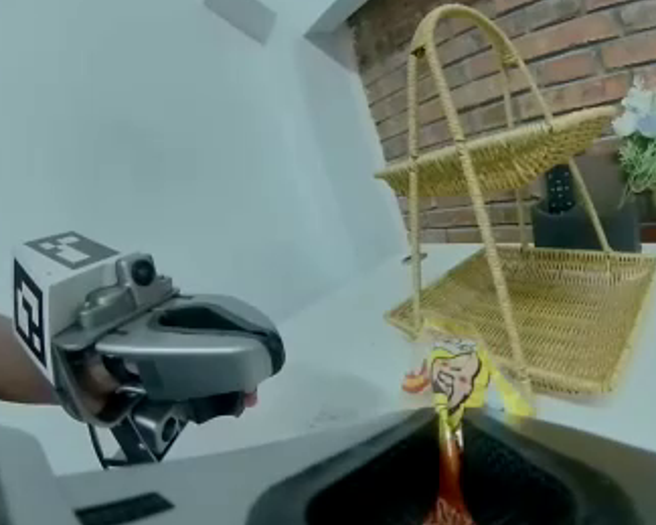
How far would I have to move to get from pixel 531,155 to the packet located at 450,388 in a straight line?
Roughly 0.148 m.

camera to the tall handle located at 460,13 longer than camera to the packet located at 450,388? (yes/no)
Yes.

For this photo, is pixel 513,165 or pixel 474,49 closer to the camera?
Pixel 513,165.

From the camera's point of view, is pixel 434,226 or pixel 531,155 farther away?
Pixel 434,226.

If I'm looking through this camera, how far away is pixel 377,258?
Roughly 0.975 m.

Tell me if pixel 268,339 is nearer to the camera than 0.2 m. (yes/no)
Yes.

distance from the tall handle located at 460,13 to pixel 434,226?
Roughly 0.703 m.

